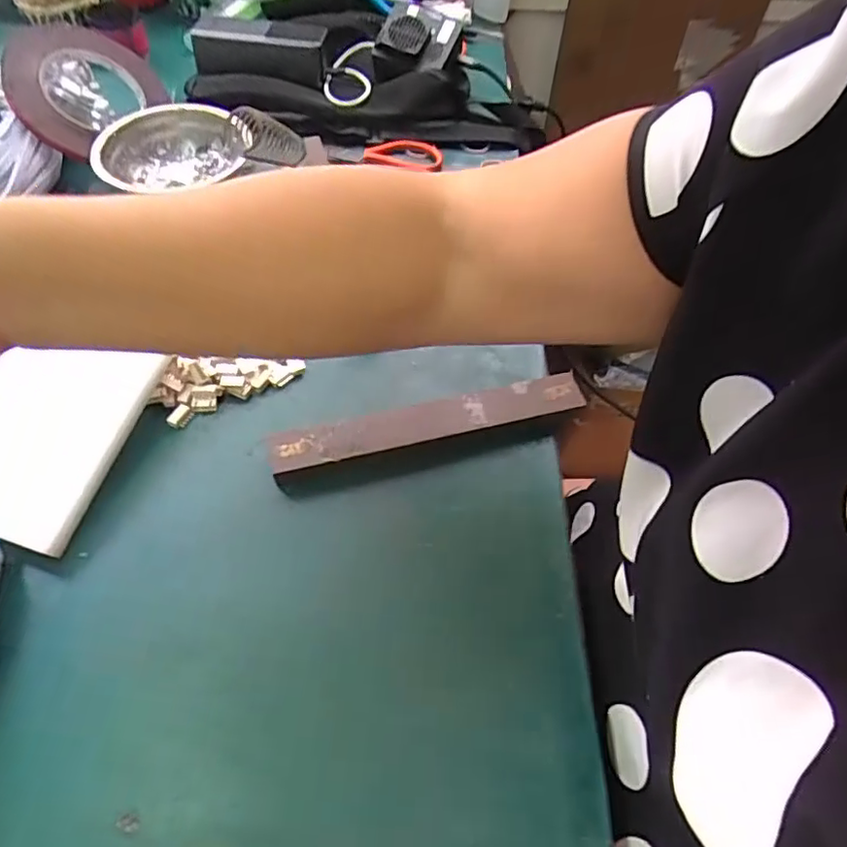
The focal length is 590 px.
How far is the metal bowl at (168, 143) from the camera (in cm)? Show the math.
Edges: (89, 164), (243, 138)
True size: about 13.7 cm
Size in the image = sqrt((243 - 89)^2 + (164 - 138)^2) = 156 px
Distance from the camera = focal length * true size / size in the image = 590 * 13.7 / 156 = 51.8 cm
